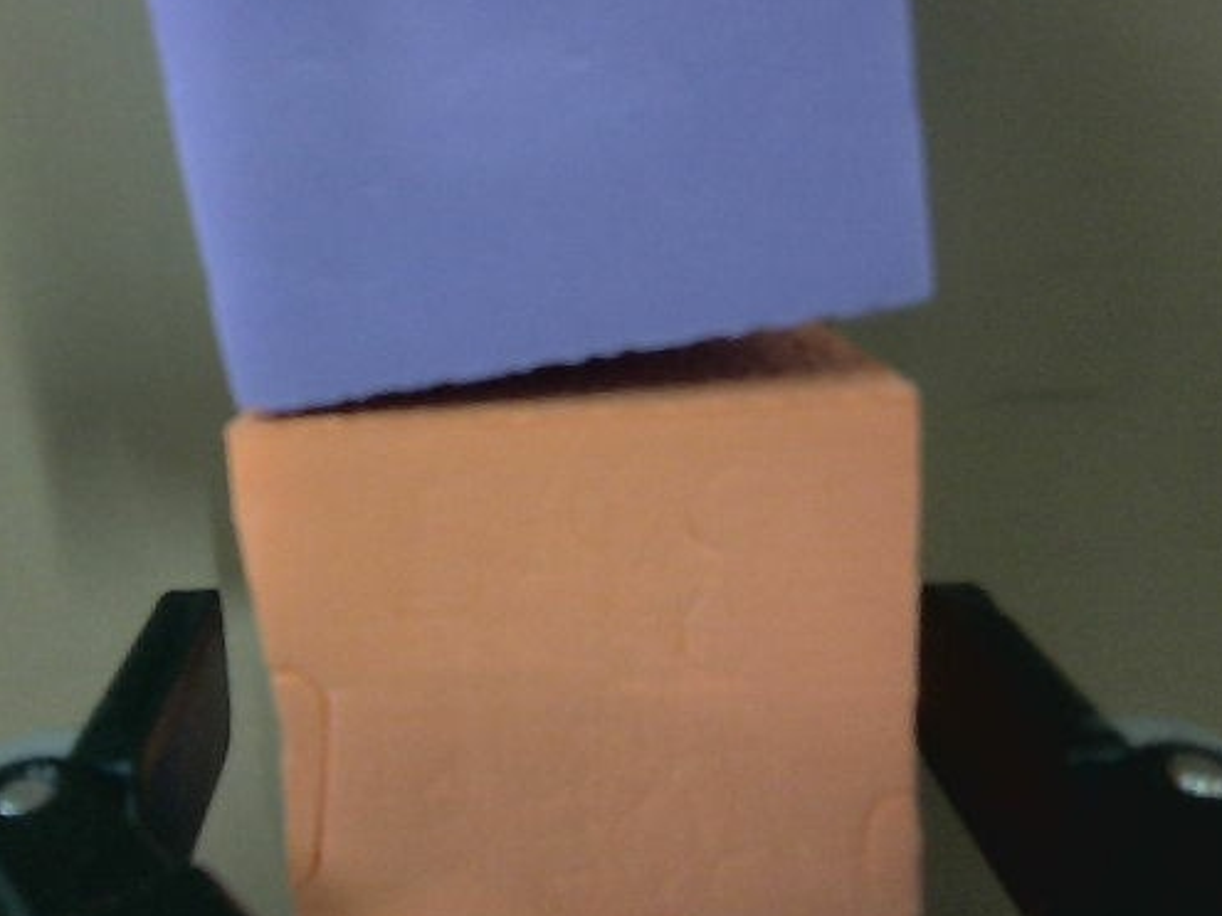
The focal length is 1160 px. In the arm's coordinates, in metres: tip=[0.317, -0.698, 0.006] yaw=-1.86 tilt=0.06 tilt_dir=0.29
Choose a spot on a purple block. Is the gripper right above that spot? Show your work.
Purple block: pixel (529, 40)
Going straight down, the gripper lands at: (569, 612)
Gap right in the image ≈ -0.003 m
Gap up in the image ≈ 0.071 m
Image right, in the arm's axes = (cos(yaw), sin(yaw)) = (cos(-1.86), sin(-1.86)) = (-0.285, -0.958)
Image up, in the arm's axes = (-sin(yaw), cos(yaw)) = (0.958, -0.285)
Move = gap right × image right + gap up × image up = -0.003 × (-0.285, -0.958) + 0.071 × (0.958, -0.285) = (0.069, -0.017) m
Goal = tip + move = (0.317, -0.698) + (0.069, -0.017) = (0.386, -0.715) m
Distance to move = √(0.069² + (-0.017)²) = 0.071 m
Lined up (within 0.02 m)? 0.071 ≥ 0.02, so no
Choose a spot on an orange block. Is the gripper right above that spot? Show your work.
Orange block: pixel (593, 657)
Going straight down, the gripper lands at: (569, 612)
Gap right in the image ≈ 0.002 m
Gap up in the image ≈ 0.018 m (measured parallel to the ground, though from here the point appears below the landing spot)
Image right, in the arm's axes = (cos(yaw), sin(yaw)) = (cos(-1.86), sin(-1.86)) = (-0.285, -0.958)
Image up, in the arm's axes = (-sin(yaw), cos(yaw)) = (0.958, -0.285)
Move = gap right × image right + gap up × image up = 0.002 × (-0.285, -0.958) + 0.018 × (0.958, -0.285) = (0.017, -0.007) m
Goal = tip + move = (0.317, -0.698) + (0.017, -0.007) = (0.334, -0.705) m
Distance to move = √(0.017² + (-0.007)²) = 0.018 m
Lined up (within 0.02 m)? 0.018 < 0.02, so yes
